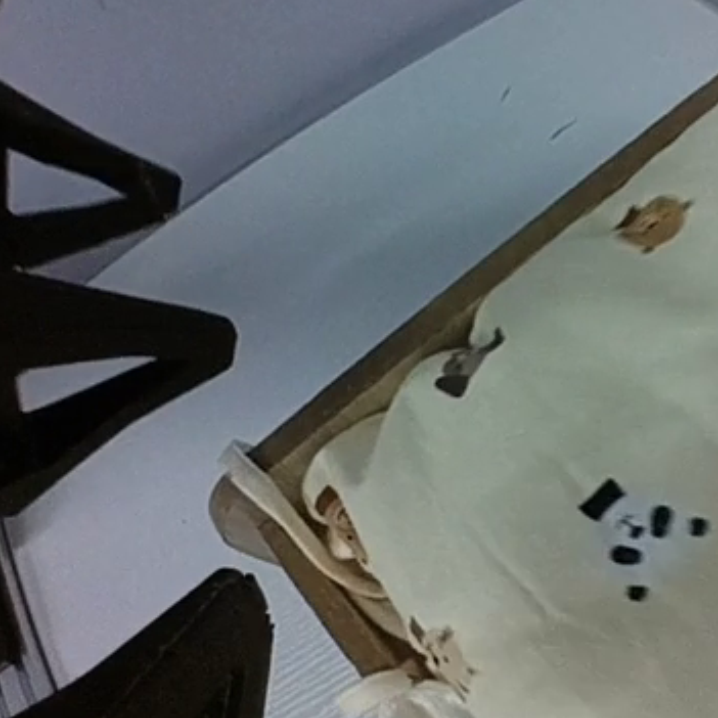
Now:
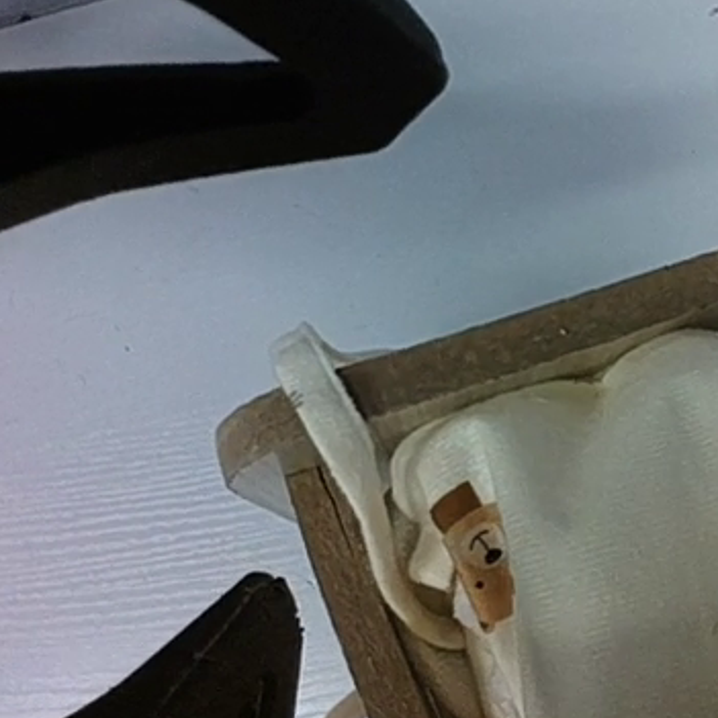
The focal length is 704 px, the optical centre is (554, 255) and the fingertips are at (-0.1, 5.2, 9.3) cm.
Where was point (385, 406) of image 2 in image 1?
[275, 461]
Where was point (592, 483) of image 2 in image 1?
[371, 457]
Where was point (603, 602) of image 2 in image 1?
[381, 514]
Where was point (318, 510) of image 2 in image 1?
[278, 539]
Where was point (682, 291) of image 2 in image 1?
[411, 337]
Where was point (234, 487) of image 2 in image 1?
[231, 543]
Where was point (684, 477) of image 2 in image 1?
[409, 436]
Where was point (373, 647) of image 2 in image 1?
[329, 604]
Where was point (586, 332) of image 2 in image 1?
[363, 381]
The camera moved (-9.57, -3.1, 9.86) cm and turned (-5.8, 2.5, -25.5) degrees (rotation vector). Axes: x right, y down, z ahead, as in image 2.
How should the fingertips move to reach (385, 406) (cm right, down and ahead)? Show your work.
Same point in image 1: (275, 461)
Lens distortion: too large to triangulate
Depth ≈ 13.6 cm
Right of the camera ≈ -3.4 cm
Down from the camera ≈ 3.0 cm
Offset = (right, down, depth) - fingertips = (-3.4, 3.0, 13.6) - (-0.1, 5.2, 9.3) = (-3.3, -2.2, 4.3) cm
Is that point where the fingertips would close? no
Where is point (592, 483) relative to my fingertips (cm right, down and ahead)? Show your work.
Same point in image 1: (371, 457)
Lens distortion: too large to triangulate
Depth ≈ 12.5 cm
Right of the camera ≈ 0.7 cm
Down from the camera ≈ 4.2 cm
Offset = (right, down, depth) - fingertips = (0.7, 4.2, 12.5) - (-0.1, 5.2, 9.3) = (0.8, -1.0, 3.2) cm
Is that point where the fingertips would close? no
